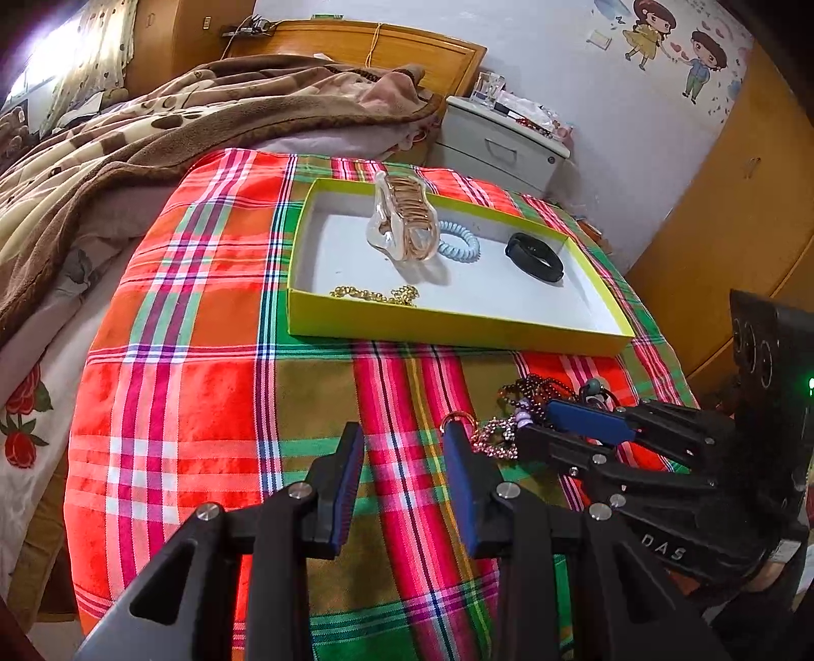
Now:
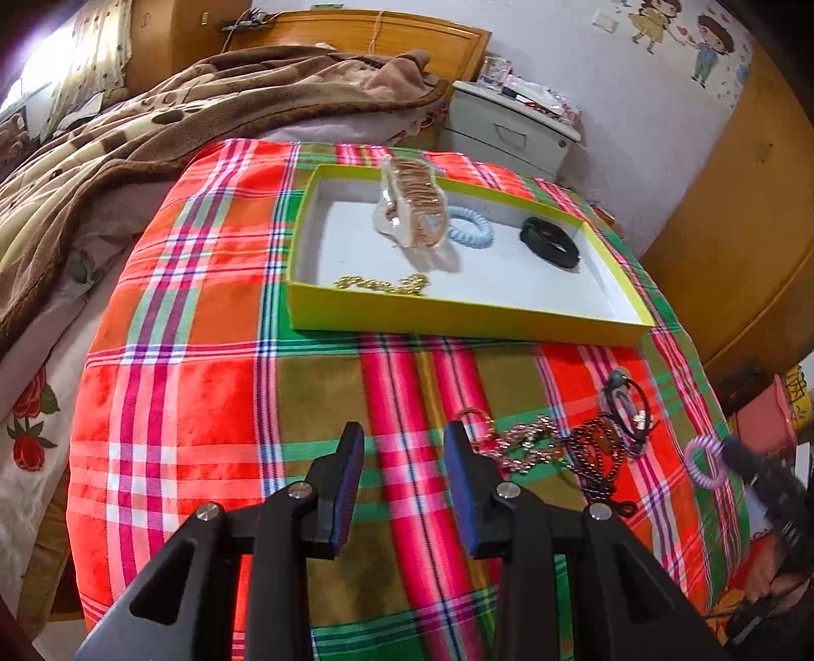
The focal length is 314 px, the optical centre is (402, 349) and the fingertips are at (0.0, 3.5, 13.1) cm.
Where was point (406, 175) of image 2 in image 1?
[400, 191]
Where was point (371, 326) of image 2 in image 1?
[364, 333]
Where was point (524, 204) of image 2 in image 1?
[512, 220]
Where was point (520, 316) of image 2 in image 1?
[505, 326]
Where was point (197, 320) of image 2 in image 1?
[198, 323]
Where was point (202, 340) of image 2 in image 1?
[203, 342]
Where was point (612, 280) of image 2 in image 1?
[595, 294]
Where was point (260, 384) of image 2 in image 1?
[259, 384]
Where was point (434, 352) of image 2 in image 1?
[422, 359]
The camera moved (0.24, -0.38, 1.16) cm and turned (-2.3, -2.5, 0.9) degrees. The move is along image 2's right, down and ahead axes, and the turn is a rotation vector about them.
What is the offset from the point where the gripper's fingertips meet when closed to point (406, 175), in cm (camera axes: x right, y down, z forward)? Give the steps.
Match in image 1: (400, 191)
Lens distortion: too large to triangulate
Depth by eye ≈ 19.6 cm
Right of the camera ≈ 0.3 cm
Down from the camera ≈ -12.3 cm
From the fingertips = (right, down, depth) - fingertips = (0.3, -12.3, 19.6) - (0.0, 3.5, 13.1) = (0.3, -15.8, 6.5) cm
If I closed now, would that point be between the fingertips? no
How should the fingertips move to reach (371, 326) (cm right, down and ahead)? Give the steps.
Match in image 1: (364, 333)
Lens distortion: small
Without the rotation = (364, 333) rotated by (2.3, 2.5, -0.9) degrees = (377, 321)
Disparity in x = 377 - 371 = 6 px, too small to triangulate
Depth by eye ≈ 16.6 cm
Right of the camera = (x - centre x) * depth / focal length = (371 - 402) * 16.6 / 314 = -1.6 cm
Down from the camera = (y - centre y) * depth / focal length = (326 - 349) * 16.6 / 314 = -1.2 cm
From the fingertips = (right, down, depth) - fingertips = (-1.6, -1.2, 16.6) - (0.0, 3.5, 13.1) = (-1.6, -4.7, 3.5) cm
If I closed now, would that point be between the fingertips? no
